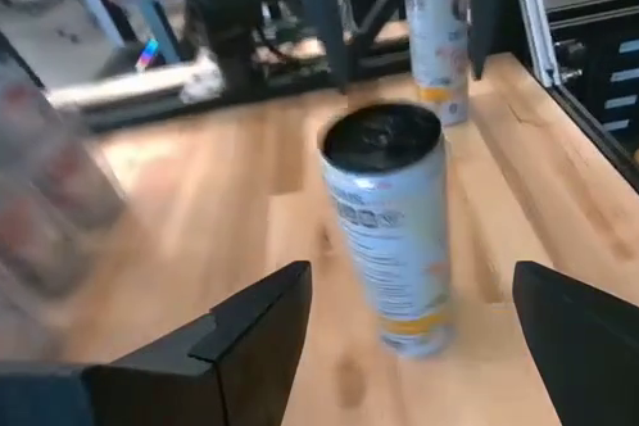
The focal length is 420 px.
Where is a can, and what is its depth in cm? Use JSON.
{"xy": [383, 145], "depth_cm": 17.2}
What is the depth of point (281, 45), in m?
0.582
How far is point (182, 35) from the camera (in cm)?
159.7
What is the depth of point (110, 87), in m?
0.629
